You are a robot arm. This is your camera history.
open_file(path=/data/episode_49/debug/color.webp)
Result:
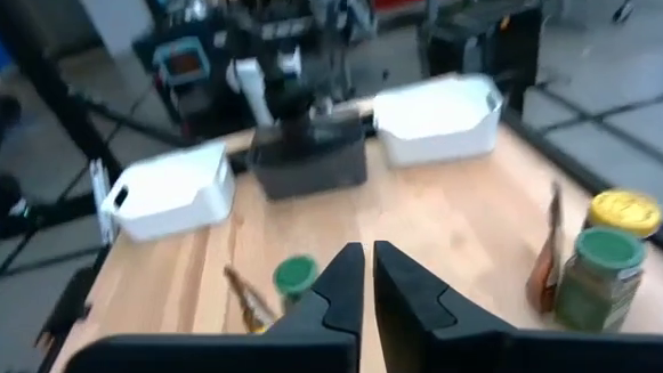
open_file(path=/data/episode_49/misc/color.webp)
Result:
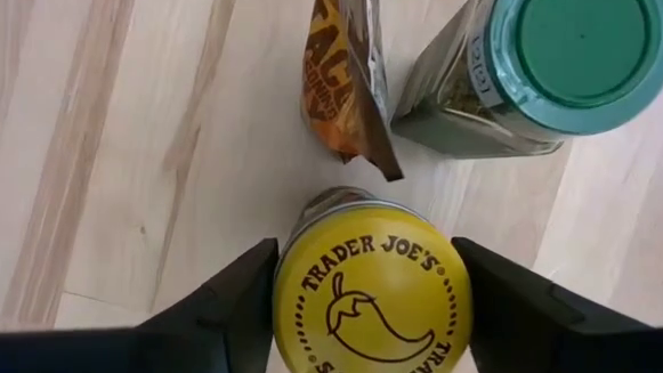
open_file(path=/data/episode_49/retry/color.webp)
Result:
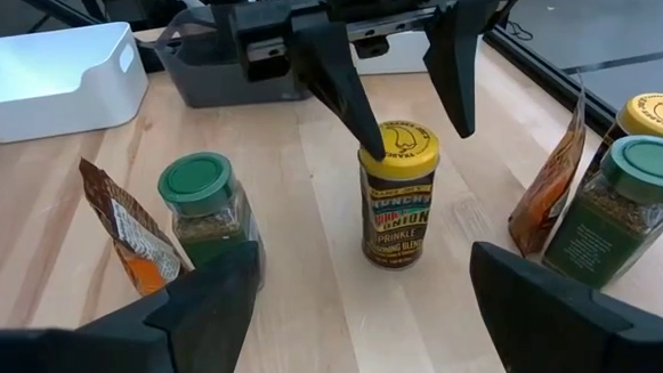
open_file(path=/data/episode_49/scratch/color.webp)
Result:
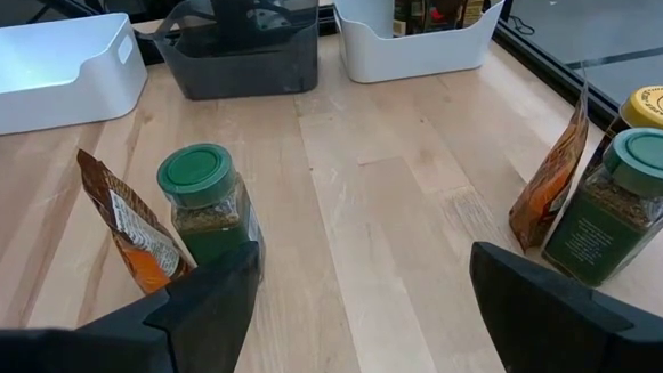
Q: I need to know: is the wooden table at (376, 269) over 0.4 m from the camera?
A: No
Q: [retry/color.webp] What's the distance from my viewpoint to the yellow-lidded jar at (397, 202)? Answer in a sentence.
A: It's about 0.24 m away.
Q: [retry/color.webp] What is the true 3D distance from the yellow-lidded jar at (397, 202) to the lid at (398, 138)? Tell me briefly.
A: About 0.04 m apart.
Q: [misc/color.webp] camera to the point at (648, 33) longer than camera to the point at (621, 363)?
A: Yes
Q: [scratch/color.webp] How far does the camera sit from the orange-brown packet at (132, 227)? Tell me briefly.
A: 0.21 m from the camera.
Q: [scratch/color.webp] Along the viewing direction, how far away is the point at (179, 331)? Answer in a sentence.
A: The point at (179, 331) sits about 0.06 m away.
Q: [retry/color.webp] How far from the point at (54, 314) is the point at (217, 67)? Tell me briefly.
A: Somewhere around 0.30 m.
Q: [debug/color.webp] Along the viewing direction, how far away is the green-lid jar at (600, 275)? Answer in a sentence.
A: It's about 0.29 m away.
